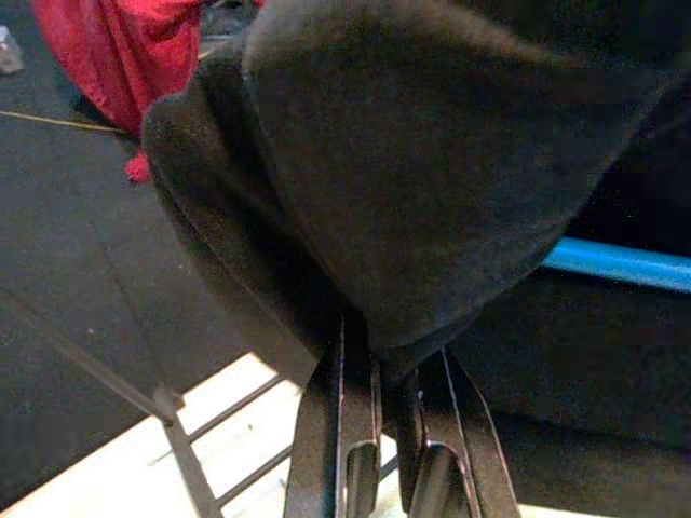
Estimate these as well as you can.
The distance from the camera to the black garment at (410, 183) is 2.4 in.
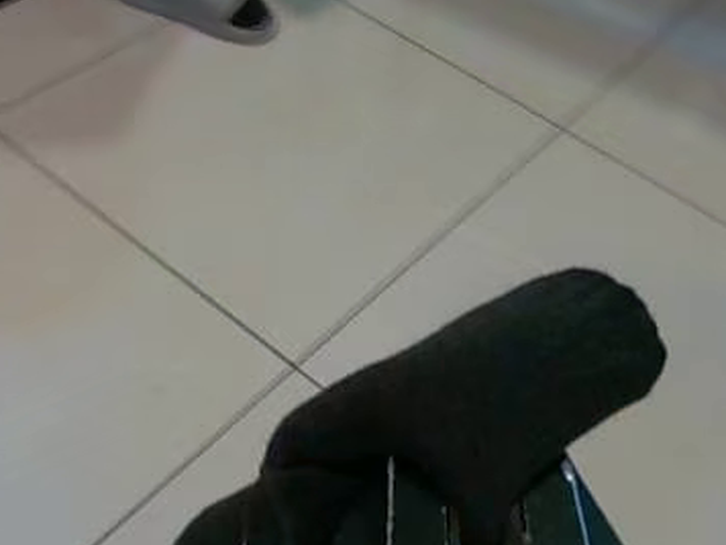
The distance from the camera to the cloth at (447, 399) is 3.3 in.
